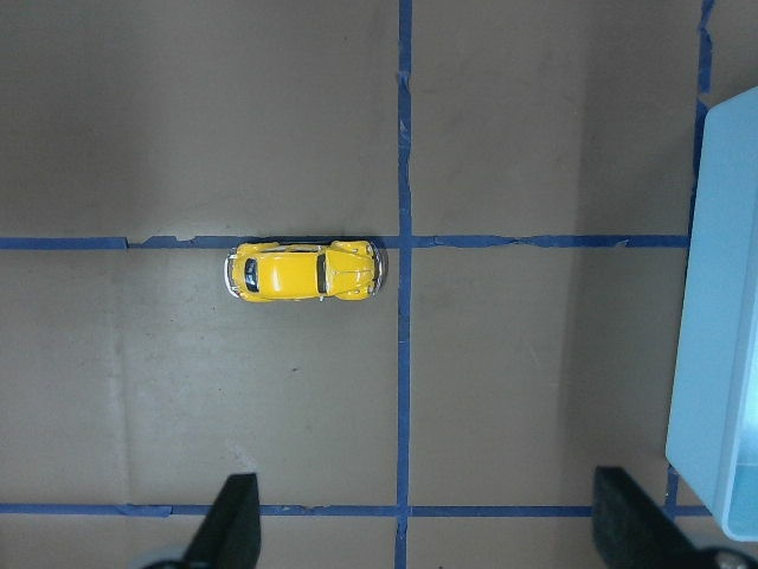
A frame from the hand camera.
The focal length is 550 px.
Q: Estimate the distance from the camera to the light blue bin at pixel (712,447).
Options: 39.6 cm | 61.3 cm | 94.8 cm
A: 39.6 cm
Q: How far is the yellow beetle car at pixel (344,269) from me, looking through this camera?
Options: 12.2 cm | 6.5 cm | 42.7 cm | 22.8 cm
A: 42.7 cm
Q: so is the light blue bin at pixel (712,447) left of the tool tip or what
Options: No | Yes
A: No
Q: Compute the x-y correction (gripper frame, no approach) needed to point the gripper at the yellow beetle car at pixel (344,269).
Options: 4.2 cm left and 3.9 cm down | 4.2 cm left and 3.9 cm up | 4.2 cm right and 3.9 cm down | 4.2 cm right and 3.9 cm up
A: 4.2 cm left and 3.9 cm up
